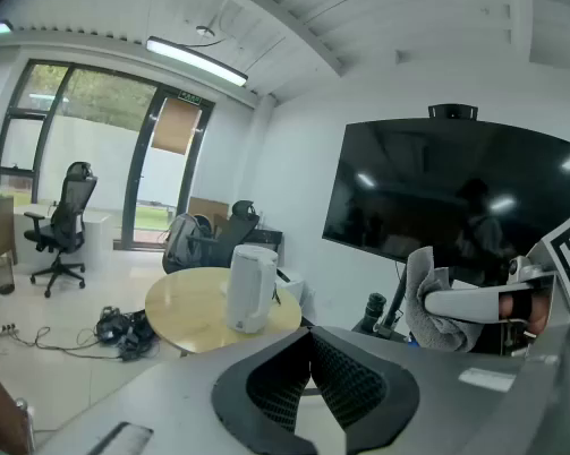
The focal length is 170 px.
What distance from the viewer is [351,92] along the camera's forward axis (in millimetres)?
1393

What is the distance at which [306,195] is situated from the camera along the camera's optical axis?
167.7cm

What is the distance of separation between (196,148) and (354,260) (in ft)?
8.868

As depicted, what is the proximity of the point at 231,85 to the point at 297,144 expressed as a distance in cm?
153.4

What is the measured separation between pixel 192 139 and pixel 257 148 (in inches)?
41.15

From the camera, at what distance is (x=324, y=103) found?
1.647 meters

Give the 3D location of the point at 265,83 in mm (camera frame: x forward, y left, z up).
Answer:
(2061, 317, 2068)

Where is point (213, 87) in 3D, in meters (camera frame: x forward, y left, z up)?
(2.063, 1.083, 2.047)

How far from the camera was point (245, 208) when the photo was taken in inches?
59.01

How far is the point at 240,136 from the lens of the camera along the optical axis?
2.568 meters

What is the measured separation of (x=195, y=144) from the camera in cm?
240.5

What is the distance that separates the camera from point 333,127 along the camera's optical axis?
1.515 meters

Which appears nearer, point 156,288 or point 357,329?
point 156,288

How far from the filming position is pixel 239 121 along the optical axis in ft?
8.217

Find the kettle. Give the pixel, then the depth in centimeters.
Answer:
(252, 289), 43.9 centimeters

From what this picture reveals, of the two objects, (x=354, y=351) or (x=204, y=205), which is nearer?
(x=354, y=351)

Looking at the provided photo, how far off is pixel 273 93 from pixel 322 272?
2.633 metres

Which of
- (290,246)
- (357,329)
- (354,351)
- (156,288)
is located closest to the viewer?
(354,351)
